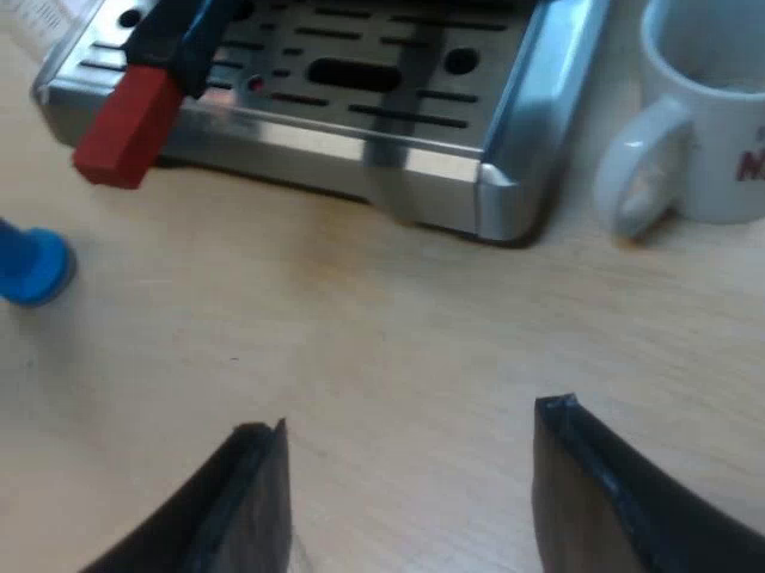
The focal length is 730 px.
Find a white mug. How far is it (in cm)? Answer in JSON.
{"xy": [704, 119], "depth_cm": 30.2}
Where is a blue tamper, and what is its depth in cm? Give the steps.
Location: (30, 266)
Opposite edges: (38, 228), (38, 305)
Apparent size = 305 - 228 = 77 px
Real size ≈ 4.8 cm
Depth = focal length × real size / apparent size = 730 × 4.8 / 77 = 45.5 cm
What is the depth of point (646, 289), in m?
0.361
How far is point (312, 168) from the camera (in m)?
0.395
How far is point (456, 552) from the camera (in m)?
0.327
